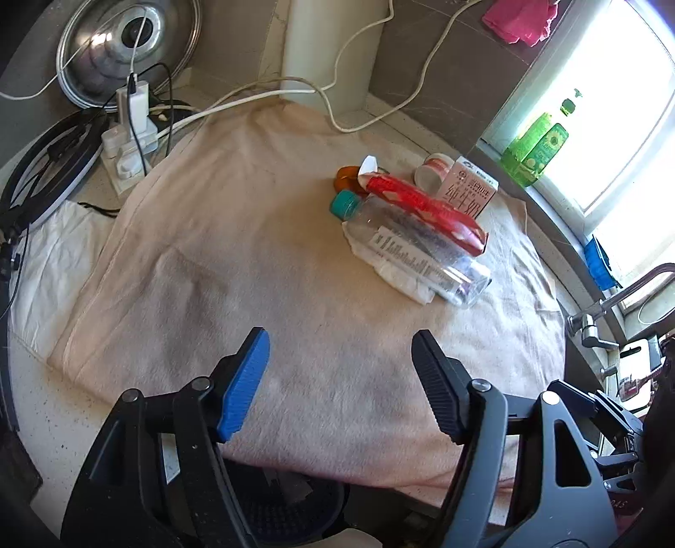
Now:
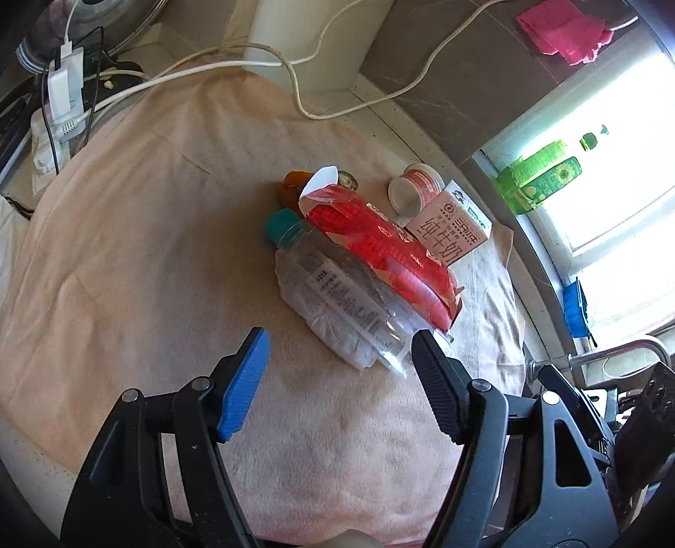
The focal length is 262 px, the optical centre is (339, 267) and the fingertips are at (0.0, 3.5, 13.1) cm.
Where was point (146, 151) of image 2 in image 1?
[220, 161]
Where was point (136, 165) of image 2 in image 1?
[214, 170]
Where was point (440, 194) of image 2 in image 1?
[454, 165]
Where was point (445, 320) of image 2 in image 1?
[479, 247]
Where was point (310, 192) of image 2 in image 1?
[363, 172]
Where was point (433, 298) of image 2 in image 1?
[467, 232]
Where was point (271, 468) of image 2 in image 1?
[364, 392]
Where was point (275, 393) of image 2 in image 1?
[359, 326]
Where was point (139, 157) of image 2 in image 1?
[215, 165]
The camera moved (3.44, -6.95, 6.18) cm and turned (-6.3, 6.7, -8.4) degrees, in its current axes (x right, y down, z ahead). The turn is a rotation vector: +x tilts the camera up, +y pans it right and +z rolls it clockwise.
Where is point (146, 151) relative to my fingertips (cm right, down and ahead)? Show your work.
In image 1: (220, 161)
Lens distortion: too large to triangulate
Estimated depth ~ 18.8 cm
Right of the camera ~ -19.3 cm
Down from the camera ~ -11.6 cm
Offset = (right, down, depth) - fingertips = (-19.3, -11.6, 18.8) - (0.0, 3.5, 13.1) = (-19.3, -15.1, 5.7) cm
Is that point where the fingertips would close? no
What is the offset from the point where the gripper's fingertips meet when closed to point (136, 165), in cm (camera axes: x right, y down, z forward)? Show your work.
In image 1: (214, 170)
Lens distortion: too large to triangulate
Estimated depth ~ 17.9 cm
Right of the camera ~ -19.4 cm
Down from the camera ~ -9.7 cm
Offset = (right, down, depth) - fingertips = (-19.4, -9.7, 17.9) - (0.0, 3.5, 13.1) = (-19.4, -13.2, 4.8) cm
Is that point where the fingertips would close? no
